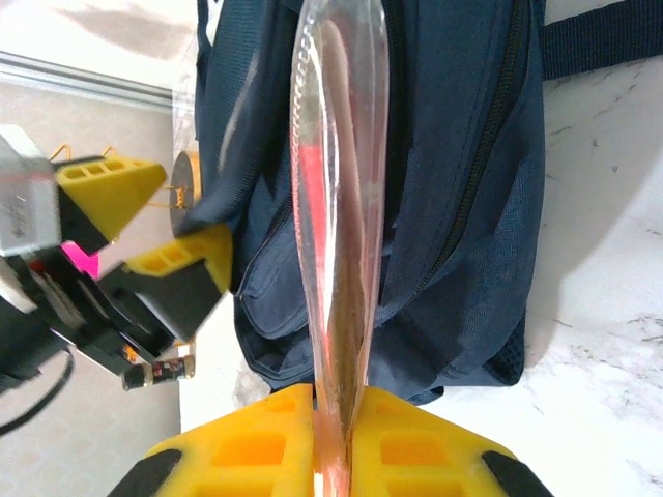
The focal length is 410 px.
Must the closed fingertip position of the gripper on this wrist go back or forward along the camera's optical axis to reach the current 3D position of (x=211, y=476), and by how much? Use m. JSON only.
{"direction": "back", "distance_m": 0.035}

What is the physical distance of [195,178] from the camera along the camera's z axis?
0.620m

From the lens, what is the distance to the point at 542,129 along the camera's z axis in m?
0.155

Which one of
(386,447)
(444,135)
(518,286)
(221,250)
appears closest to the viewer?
(386,447)

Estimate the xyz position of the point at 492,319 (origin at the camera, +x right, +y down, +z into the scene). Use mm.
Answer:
(73, 31, 184)

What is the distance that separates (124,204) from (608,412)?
0.290 metres

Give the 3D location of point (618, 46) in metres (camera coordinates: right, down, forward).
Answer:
(0.119, -0.085, 0.167)

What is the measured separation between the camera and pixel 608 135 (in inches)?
6.88

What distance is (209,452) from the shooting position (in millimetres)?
64

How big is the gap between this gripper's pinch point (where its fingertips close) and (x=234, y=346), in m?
0.457

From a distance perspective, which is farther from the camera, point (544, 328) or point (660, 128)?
point (544, 328)

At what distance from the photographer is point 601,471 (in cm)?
17.6

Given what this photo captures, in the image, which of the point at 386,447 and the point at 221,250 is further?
the point at 221,250

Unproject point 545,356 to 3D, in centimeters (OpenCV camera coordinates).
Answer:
(10.4, 5.1, 19.6)

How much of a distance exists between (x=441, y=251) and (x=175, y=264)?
5.20 inches

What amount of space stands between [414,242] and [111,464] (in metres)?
0.817

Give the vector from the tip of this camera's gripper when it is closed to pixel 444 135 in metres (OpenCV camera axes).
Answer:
(0.040, -0.078, 0.053)

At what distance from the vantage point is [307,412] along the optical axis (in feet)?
0.252

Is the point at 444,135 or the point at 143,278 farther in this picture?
the point at 143,278

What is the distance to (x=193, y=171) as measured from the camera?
0.623 m

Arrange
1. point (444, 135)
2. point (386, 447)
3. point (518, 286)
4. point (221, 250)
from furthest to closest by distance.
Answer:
point (221, 250) → point (518, 286) → point (444, 135) → point (386, 447)

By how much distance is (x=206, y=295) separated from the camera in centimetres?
22.4

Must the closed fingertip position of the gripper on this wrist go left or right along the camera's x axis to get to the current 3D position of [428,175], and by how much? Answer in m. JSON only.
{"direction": "right", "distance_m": 0.035}

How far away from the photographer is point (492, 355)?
7.78 inches

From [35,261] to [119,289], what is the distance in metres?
0.050

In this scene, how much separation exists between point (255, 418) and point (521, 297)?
14.4 cm

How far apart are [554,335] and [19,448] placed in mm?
821
